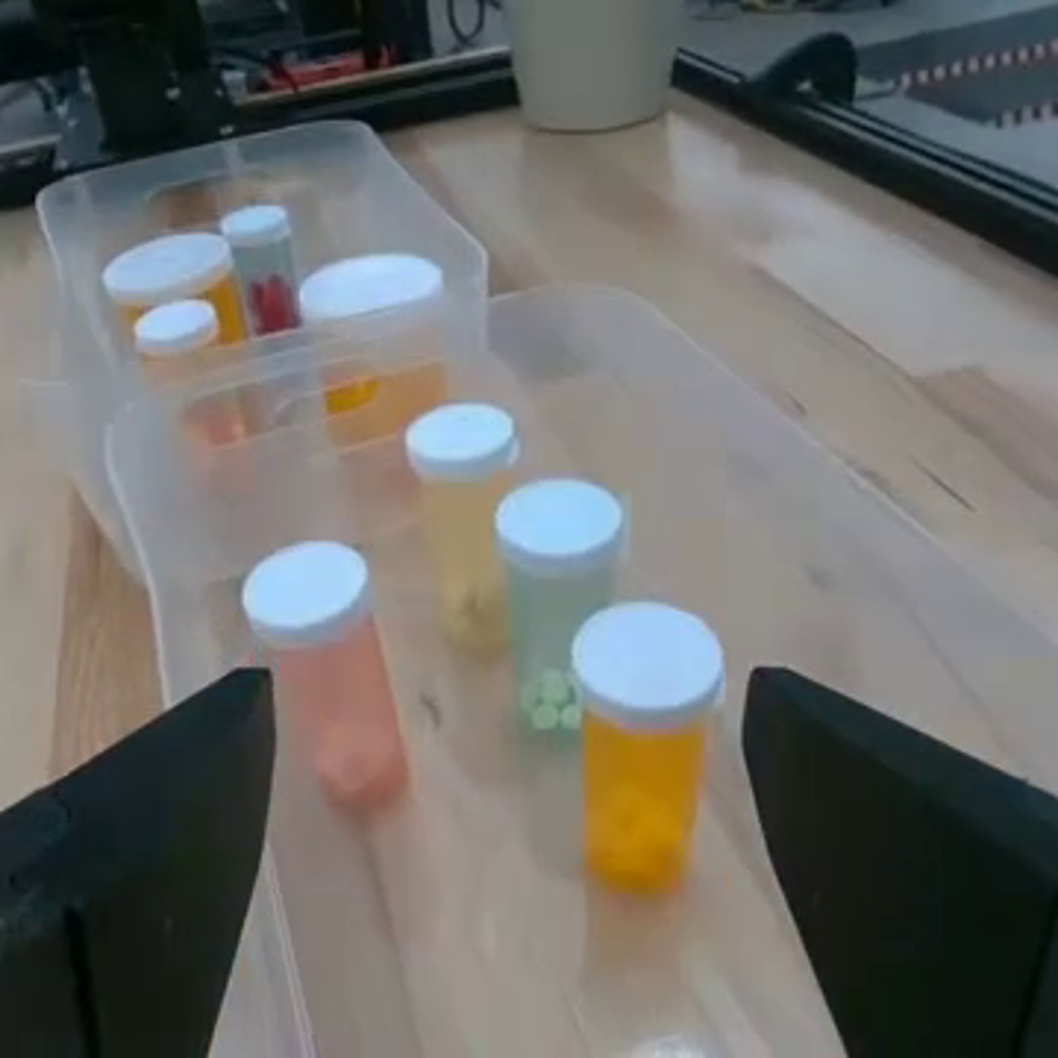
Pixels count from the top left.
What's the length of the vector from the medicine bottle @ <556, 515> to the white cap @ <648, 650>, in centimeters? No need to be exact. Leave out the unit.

4

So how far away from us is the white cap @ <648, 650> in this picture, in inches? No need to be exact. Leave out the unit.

7

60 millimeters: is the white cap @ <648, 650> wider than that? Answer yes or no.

no

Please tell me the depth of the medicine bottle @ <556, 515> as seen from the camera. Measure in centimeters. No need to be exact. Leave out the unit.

21

